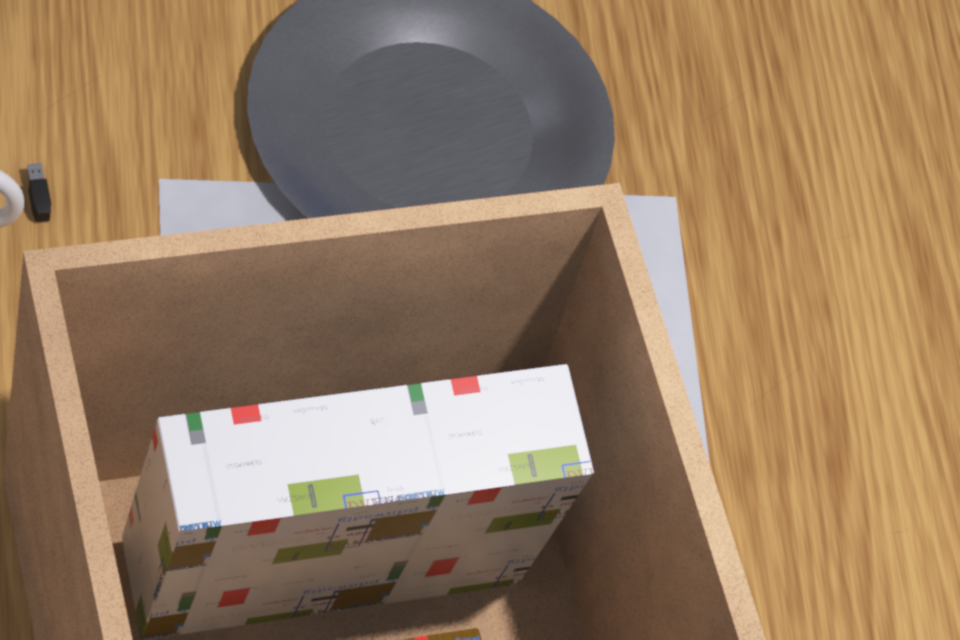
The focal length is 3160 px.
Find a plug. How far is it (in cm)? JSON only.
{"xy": [39, 193], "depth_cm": 177.1}
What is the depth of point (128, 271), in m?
1.52
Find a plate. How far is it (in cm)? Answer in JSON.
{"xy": [425, 104], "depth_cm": 185.9}
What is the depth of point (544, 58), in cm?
188.1
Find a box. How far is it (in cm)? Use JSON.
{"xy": [351, 499], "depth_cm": 151.7}
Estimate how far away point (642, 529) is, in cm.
157.5
